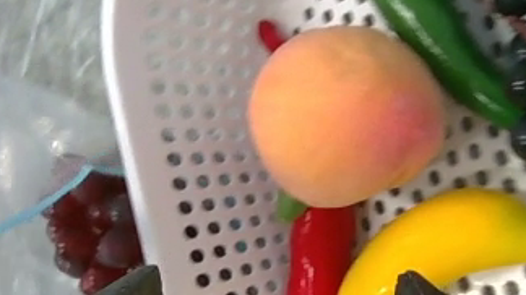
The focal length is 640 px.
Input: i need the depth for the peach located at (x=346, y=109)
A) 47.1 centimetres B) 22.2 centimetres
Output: B
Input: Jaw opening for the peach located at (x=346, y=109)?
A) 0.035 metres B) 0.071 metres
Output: B
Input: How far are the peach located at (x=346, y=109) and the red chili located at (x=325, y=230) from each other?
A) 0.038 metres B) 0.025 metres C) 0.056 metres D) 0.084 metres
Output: D
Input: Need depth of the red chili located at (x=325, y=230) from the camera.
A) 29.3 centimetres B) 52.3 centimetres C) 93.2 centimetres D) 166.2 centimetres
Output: A
